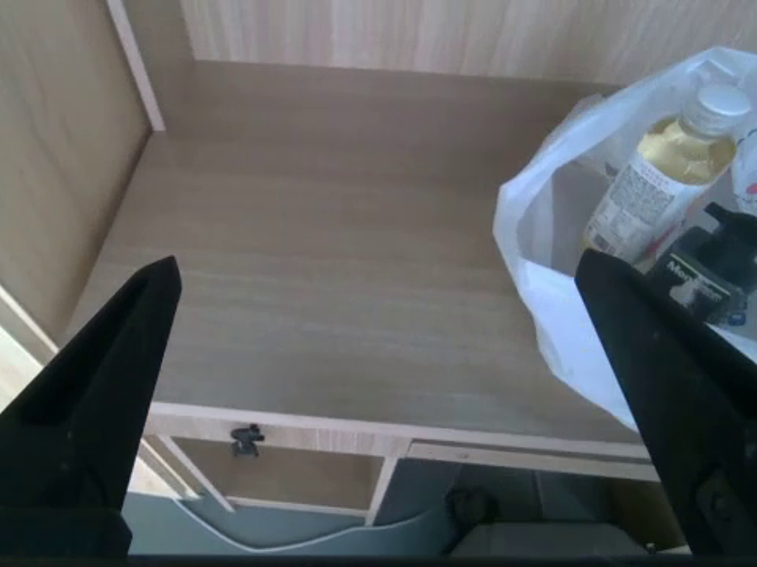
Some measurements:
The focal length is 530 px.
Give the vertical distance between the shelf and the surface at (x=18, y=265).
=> 2.2 inches
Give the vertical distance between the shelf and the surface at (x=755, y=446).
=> 12.9 inches
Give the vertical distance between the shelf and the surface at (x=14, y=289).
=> 1.8 inches
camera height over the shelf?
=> 15.8 inches
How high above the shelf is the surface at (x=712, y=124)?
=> 6.4 inches
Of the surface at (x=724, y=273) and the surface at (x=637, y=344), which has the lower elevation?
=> the surface at (x=724, y=273)
